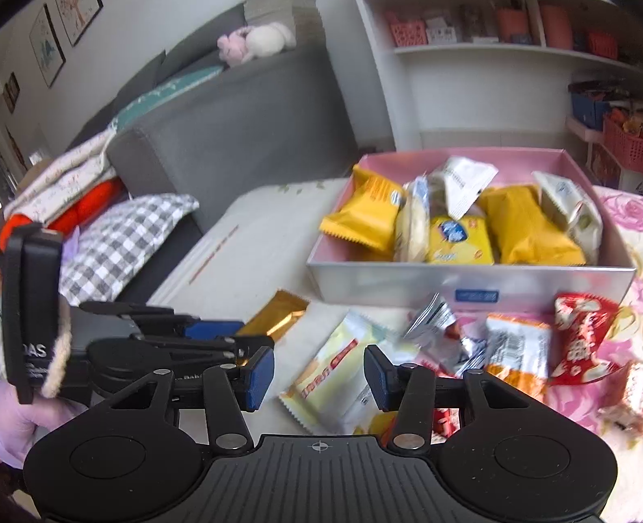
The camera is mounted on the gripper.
which is nearer, the spot at pixel (x=113, y=288) or the pale yellow-white snack pack at (x=341, y=381) the pale yellow-white snack pack at (x=341, y=381)
Who's closer to the camera, the spot at pixel (x=280, y=43) or the checked cushion at (x=126, y=238)? the checked cushion at (x=126, y=238)
how far is the spot at pixel (x=145, y=146) from the checked cushion at (x=126, y=238) in real life about 171 millimetres
In this picture, how far from the camera is the spot at pixel (x=145, y=146)? about 431 millimetres
Determine whether the spot at pixel (x=513, y=358) or the spot at pixel (x=515, y=260) is closer to the camera. the spot at pixel (x=513, y=358)
